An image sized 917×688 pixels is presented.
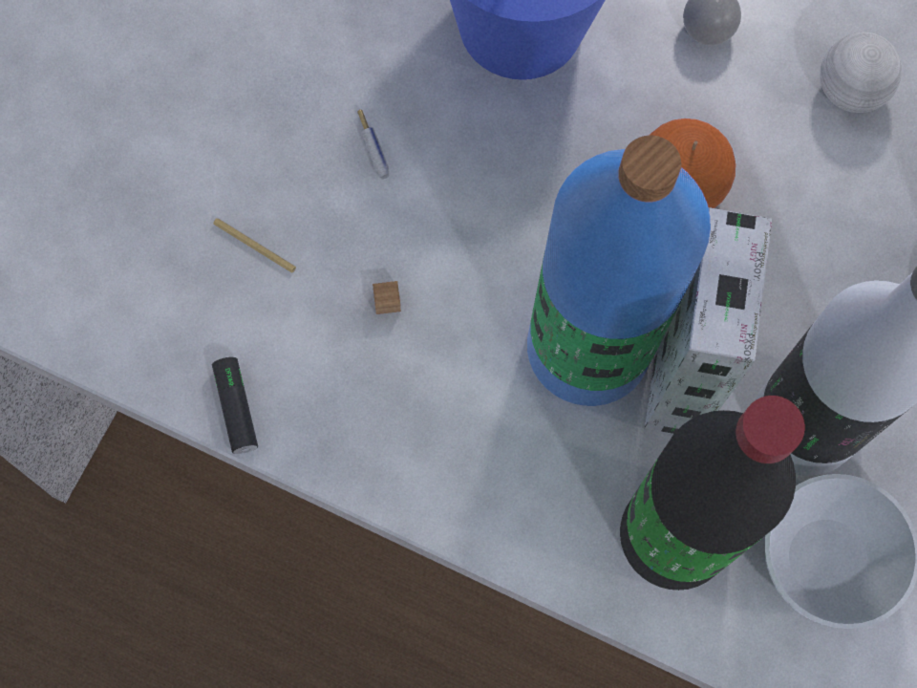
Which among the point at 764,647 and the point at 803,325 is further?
the point at 803,325

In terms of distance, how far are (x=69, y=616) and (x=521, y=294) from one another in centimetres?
109.4

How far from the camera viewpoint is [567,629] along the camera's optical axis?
1.91m

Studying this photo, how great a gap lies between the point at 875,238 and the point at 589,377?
0.856ft

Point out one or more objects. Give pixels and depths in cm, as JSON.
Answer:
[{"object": "plug", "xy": [373, 148], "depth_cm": 106.7}, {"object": "ball", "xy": [712, 20], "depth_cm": 107.1}]

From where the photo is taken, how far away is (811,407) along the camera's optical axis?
88.9 cm

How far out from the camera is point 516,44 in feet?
3.35

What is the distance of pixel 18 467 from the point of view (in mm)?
1766

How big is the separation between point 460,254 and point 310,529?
964mm

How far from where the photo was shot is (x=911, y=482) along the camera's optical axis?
1.01 m

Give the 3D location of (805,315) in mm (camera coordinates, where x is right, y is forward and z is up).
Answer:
(248, 1044, 20)

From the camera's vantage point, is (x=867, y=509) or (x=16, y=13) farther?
(x=16, y=13)

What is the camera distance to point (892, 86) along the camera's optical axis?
1052mm

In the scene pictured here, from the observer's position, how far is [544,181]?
1.07m

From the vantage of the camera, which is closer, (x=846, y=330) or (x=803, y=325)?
(x=846, y=330)

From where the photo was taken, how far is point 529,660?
189.9 centimetres

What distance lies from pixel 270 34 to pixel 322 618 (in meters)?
1.00

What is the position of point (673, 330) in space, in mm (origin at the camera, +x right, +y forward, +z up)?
(138, 939, 9)
